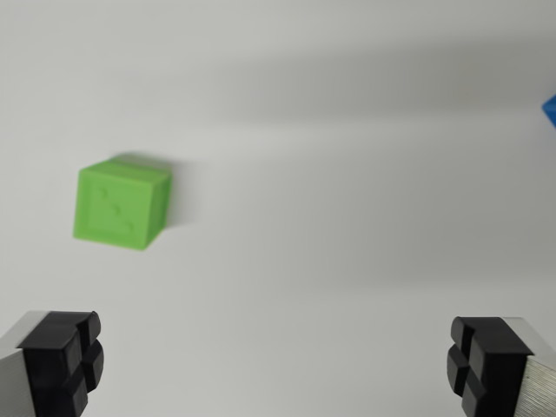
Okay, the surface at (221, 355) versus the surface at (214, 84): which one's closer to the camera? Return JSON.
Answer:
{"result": "surface at (214, 84)"}
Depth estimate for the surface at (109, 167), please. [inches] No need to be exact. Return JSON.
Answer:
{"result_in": 14}
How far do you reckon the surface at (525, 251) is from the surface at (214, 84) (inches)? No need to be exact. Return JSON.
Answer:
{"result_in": 12}
